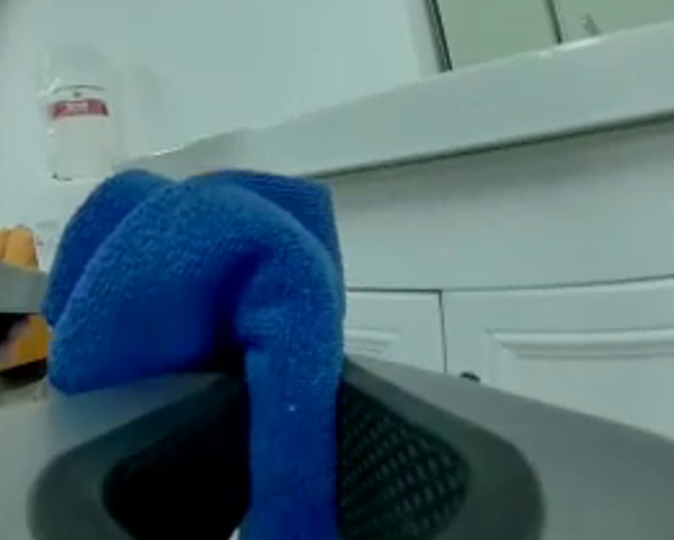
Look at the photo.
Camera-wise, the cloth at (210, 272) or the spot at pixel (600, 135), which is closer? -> The cloth at (210, 272)
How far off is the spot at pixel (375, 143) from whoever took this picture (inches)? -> 9.6 inches
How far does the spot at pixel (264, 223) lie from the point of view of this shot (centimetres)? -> 8.5 centimetres
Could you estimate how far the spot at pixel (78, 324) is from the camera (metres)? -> 0.080 metres
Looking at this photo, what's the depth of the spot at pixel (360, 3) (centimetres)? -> 71.9 centimetres
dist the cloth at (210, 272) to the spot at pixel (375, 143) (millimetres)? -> 189 millimetres
